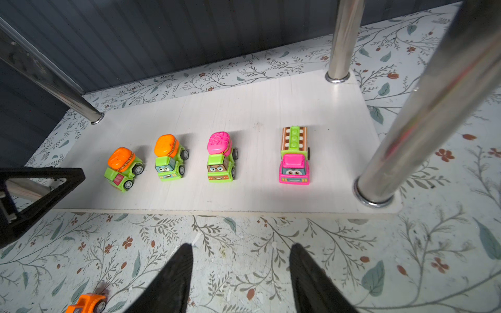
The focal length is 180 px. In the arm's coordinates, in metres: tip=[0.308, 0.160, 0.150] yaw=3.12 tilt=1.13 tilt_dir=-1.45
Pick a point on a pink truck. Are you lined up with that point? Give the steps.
Pink truck: pixel (294, 157)
Spot straight below the gripper: (273, 274)
Offset right in the picture ≈ 0.041 m
Offset up in the picture ≈ 0.079 m
Picture right, in the arm's axes = (cos(yaw), sin(yaw)) = (cos(3.12), sin(3.12)) = (-1.000, 0.022)
Picture up, in the arm's axes = (-sin(yaw), cos(yaw)) = (-0.022, -1.000)
Move = offset right × picture right + offset up × picture up = 0.041 × (-1.000, 0.022) + 0.079 × (-0.022, -1.000) = (-0.043, -0.078) m
Goal = tip + move = (0.308, 0.160) + (-0.043, -0.078) = (0.265, 0.082) m
Length of the move = √((-0.043)² + (-0.078)²) = 0.089 m
Lined up (within 0.02 m)? 0.089 ≥ 0.02, so no
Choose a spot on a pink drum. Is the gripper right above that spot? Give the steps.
Pink drum: pixel (219, 142)
Spot straight below the gripper: (273, 274)
Offset right in the picture ≈ -0.034 m
Offset up in the picture ≈ 0.109 m
Picture right, in the arm's axes = (cos(yaw), sin(yaw)) = (cos(3.12), sin(3.12)) = (-1.000, 0.022)
Picture up, in the arm's axes = (-sin(yaw), cos(yaw)) = (-0.022, -1.000)
Move = offset right × picture right + offset up × picture up = -0.034 × (-1.000, 0.022) + 0.109 × (-0.022, -1.000) = (0.032, -0.110) m
Goal = tip + move = (0.308, 0.160) + (0.032, -0.110) = (0.340, 0.050) m
Length of the move = √(0.032² + (-0.110)²) = 0.115 m
Lined up (within 0.02 m)? 0.115 ≥ 0.02, so no
